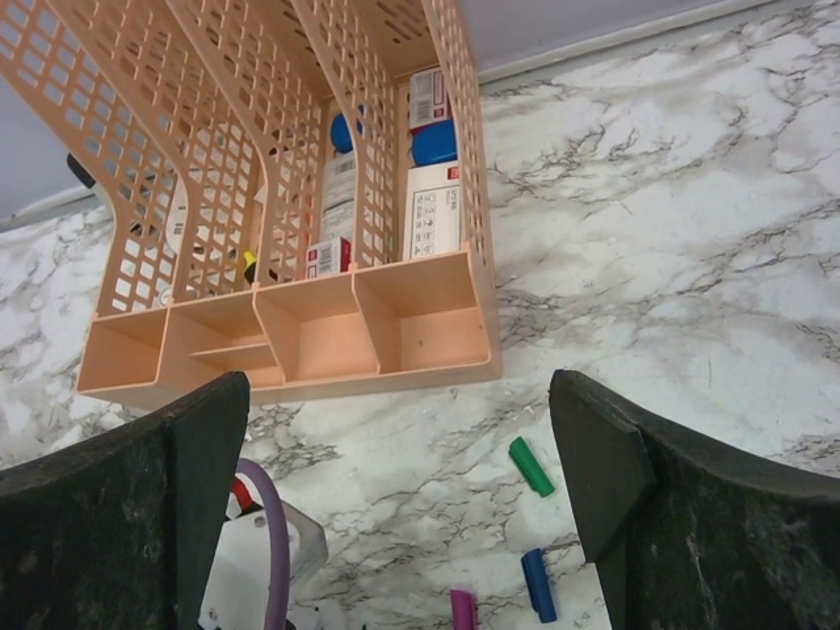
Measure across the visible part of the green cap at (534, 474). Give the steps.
Physical size ≈ 4.1 cm
Edge pixels: (513, 441), (547, 495)
Size in the image = √((547 - 513)² + (495 - 441)²) = 64 px
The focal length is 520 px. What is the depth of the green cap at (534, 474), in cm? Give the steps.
Depth = focal length × physical size / size in the image = 520 × 4.1 / 64 = 33.3 cm
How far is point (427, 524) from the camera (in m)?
0.367
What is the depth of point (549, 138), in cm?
45.0
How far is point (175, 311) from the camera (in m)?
0.405
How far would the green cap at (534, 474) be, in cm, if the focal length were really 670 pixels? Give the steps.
Depth = focal length × physical size / size in the image = 670 × 4.1 / 64 = 42.9 cm
